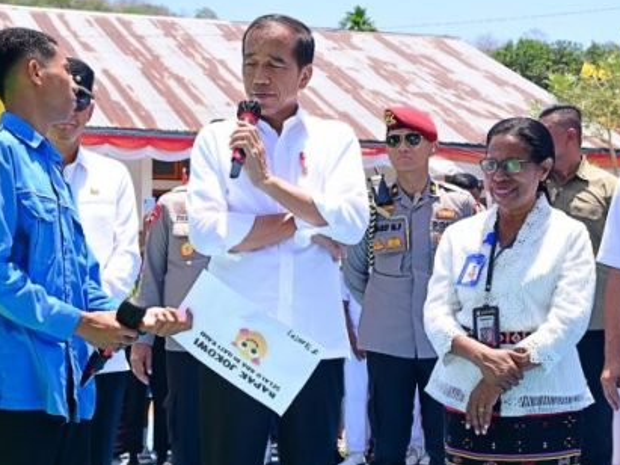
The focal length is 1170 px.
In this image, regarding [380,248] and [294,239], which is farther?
[380,248]

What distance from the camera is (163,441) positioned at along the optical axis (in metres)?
7.59

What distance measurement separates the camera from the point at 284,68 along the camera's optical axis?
12.3 ft

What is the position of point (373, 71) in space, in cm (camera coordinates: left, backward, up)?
(-135, -2489, 342)

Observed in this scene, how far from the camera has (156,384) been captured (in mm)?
6758

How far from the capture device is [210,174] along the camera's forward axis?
147 inches

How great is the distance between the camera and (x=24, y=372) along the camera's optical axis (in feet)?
10.1

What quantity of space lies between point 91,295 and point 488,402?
1446 mm

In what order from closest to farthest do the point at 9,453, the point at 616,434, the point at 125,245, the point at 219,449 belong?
the point at 9,453, the point at 219,449, the point at 125,245, the point at 616,434

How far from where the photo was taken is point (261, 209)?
3.73m

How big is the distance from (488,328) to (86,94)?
1740 millimetres

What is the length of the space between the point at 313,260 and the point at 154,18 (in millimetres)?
23196

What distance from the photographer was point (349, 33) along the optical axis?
27.9 meters

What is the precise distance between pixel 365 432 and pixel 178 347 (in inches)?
114

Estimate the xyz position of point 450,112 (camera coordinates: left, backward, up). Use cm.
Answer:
(-273, -2282, 234)

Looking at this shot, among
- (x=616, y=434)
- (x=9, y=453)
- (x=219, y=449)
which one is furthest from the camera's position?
(x=616, y=434)

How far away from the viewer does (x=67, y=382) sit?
10.5 ft

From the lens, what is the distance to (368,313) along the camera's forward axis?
5.22 m

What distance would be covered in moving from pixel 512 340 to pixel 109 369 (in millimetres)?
1598

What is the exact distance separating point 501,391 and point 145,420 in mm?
4354

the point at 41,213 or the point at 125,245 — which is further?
the point at 125,245

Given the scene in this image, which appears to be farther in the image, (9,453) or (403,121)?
(403,121)

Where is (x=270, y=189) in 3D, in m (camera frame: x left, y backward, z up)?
(0.12, -3.52, 0.13)
